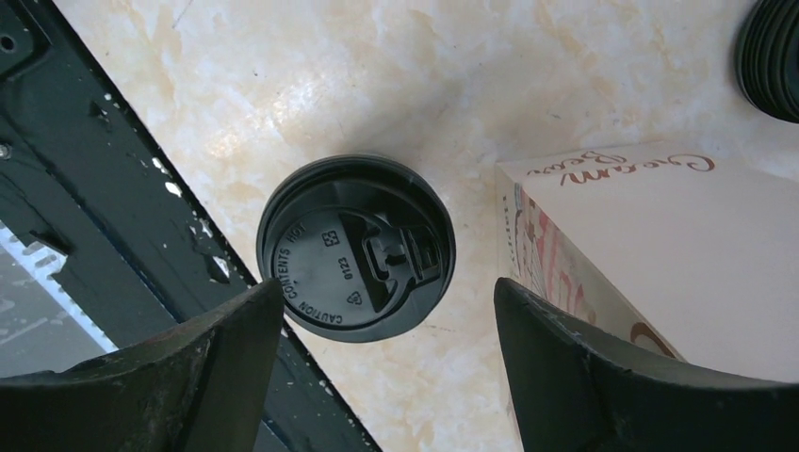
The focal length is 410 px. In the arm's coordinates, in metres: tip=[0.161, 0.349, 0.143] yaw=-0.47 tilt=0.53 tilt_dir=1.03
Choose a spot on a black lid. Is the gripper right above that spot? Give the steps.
Black lid: at (356, 235)
Going straight down, the gripper lands at: (387, 259)
Offset right in the image ~ -0.013 m
Offset up in the image ~ 0.010 m
Image right, in the arm's axes = (cos(yaw), sin(yaw)) = (cos(-0.47), sin(-0.47)) = (0.892, -0.453)
Image up, in the arm's axes = (-sin(yaw), cos(yaw)) = (0.453, 0.892)
Move = offset right * image right + offset up * image up = -0.013 * (0.892, -0.453) + 0.010 * (0.453, 0.892) = (-0.007, 0.015) m
Target = tip + move = (0.161, 0.349) + (-0.007, 0.015) = (0.154, 0.364) m
Length of the move = sqrt((-0.007)**2 + 0.015**2) = 0.017 m
Lined up (within 0.02 m)? 0.017 < 0.02, so yes
